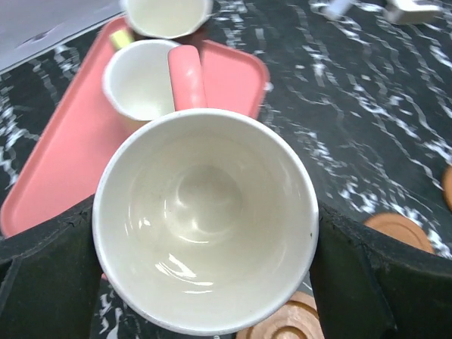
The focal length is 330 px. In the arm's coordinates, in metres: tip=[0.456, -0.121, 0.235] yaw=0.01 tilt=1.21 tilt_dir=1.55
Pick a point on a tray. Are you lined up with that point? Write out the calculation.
Tray: pixel (82, 138)
Spot straight below the gripper: (206, 200)
Gap right in the image ≈ -0.130 m
Gap up in the image ≈ 0.116 m
Image right, in the arm's axes = (cos(yaw), sin(yaw)) = (cos(0.01), sin(0.01)) = (1.000, 0.010)
Image up, in the arm's axes = (-sin(yaw), cos(yaw)) = (-0.010, 1.000)
Move = gap right × image right + gap up × image up = -0.130 × (1.000, 0.010) + 0.116 × (-0.010, 1.000) = (-0.131, 0.115) m
New position = tip + move = (0.456, -0.121) + (-0.131, 0.115) = (0.325, -0.006) m
Length of the move = √((-0.131)² + 0.115²) = 0.174 m
Lined up (within 0.02 m)? 0.174 ≥ 0.02, so no
